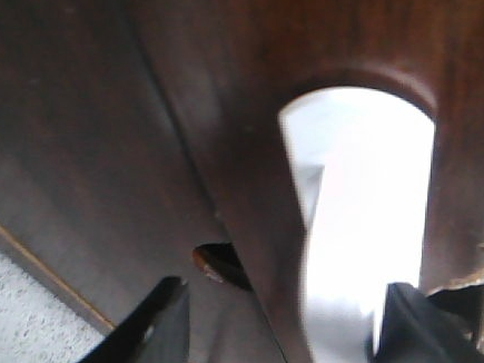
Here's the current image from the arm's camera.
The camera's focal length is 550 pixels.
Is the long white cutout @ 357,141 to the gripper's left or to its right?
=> Right, I think.
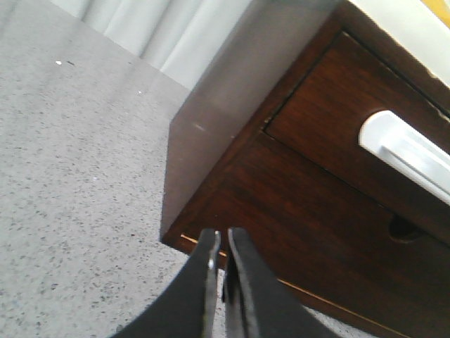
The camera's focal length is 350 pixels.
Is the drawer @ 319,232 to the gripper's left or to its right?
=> Right, I think.
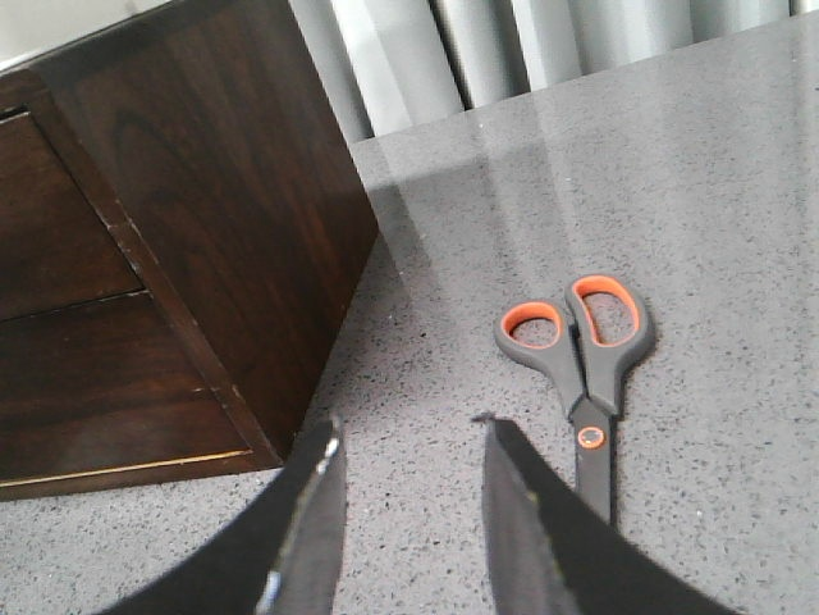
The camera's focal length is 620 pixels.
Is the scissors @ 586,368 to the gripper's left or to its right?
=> Right, I think.
